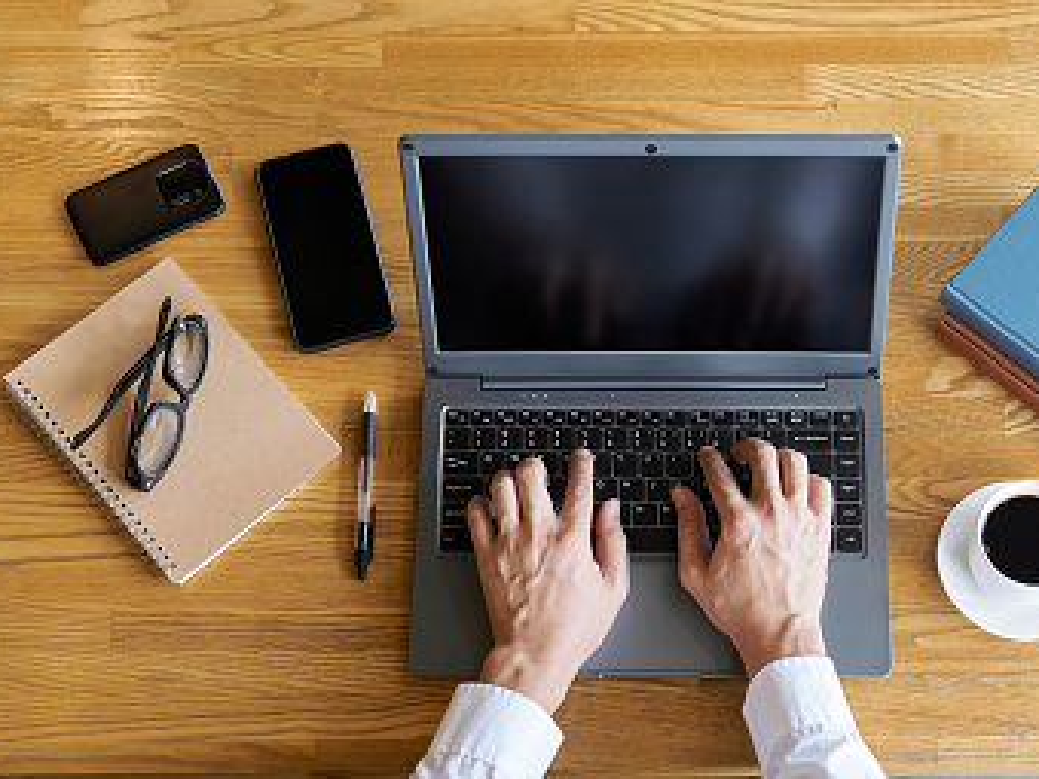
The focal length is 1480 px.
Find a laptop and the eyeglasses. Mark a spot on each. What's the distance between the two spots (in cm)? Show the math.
Laptop: pixel (652, 355), depth ≈ 99.5 cm
Eyeglasses: pixel (157, 416), depth ≈ 102.1 cm
Offset in the image plane ≈ 34.4 cm
Depth offset = 102.1 - 99.5 = 2.6 cm
Distance = √(offset in the image plane² + depth offset²) = √(34.4² + 2.6²) = 34.5 cm
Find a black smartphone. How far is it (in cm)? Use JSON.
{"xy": [325, 248], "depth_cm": 106.1}
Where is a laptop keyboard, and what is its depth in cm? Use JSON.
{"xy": [649, 462], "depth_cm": 100.8}
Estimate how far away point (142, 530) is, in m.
1.00
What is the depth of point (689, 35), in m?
1.13
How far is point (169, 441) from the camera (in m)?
1.02
